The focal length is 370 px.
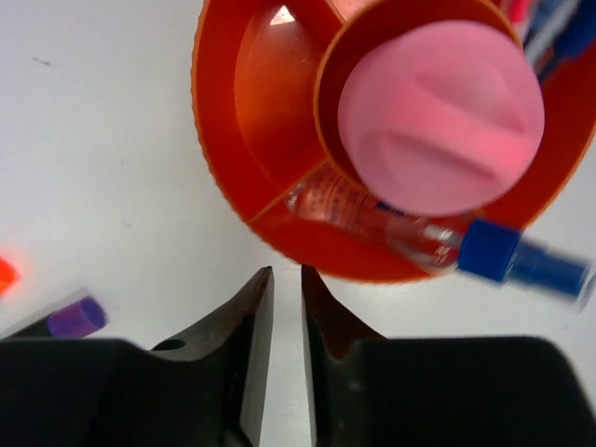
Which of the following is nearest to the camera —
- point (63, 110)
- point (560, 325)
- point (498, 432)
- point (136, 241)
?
point (498, 432)

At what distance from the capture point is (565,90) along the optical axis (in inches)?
5.59

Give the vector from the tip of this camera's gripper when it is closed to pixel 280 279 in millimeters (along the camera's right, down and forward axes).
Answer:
(-9, 20, 120)

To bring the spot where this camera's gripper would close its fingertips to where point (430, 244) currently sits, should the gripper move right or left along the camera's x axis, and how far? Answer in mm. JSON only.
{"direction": "right", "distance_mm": 62}

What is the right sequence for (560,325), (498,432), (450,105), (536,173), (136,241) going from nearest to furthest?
(498,432), (450,105), (536,173), (136,241), (560,325)

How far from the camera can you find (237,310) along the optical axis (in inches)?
3.82

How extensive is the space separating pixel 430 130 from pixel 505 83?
0.019m

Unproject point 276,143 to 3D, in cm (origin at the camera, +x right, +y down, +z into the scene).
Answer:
(-1.4, -4.8, 21.4)

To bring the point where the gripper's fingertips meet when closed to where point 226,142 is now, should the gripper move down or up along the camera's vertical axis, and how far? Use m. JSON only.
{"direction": "up", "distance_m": 0.059}

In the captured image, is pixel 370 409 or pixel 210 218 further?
pixel 210 218

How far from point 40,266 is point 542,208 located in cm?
31.0

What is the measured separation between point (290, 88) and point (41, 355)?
195mm

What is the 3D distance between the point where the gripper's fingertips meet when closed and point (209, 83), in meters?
0.084

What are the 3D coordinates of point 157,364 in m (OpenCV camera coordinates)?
(-0.016, 0.015, 0.040)

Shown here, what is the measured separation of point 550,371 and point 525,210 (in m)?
0.141

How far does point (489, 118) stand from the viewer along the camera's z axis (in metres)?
0.080

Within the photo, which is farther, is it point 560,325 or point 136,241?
point 560,325

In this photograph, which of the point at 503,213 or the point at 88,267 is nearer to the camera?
the point at 503,213

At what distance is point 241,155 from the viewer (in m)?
0.189

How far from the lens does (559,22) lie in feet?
0.429

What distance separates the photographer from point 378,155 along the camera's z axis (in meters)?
0.091

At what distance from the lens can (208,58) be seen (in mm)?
140

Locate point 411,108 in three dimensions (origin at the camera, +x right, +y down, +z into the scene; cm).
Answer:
(2.5, -2.7, 8.3)

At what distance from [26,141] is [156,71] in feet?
0.321

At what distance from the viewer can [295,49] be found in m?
0.198

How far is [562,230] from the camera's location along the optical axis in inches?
10.15
